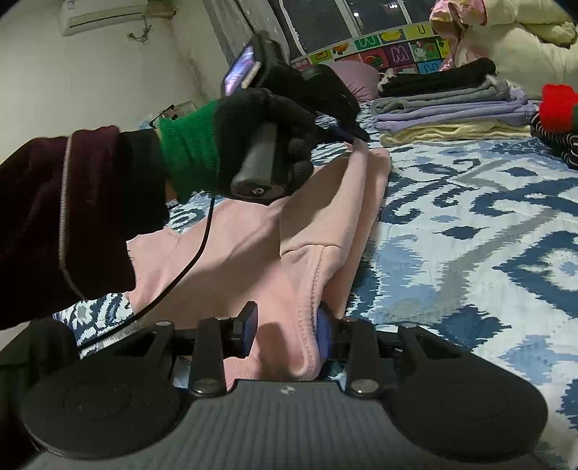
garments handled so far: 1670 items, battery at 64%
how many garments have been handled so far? 1670 items
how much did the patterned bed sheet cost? i can't tell the price of the sheet from a photo.
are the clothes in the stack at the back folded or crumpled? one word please folded
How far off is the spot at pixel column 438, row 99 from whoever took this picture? 33 centimeters
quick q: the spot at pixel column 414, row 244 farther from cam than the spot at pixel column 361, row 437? Yes
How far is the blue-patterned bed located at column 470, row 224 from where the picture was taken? 17 centimeters
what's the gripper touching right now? it looks to be touching a piece of pale pink fabric.
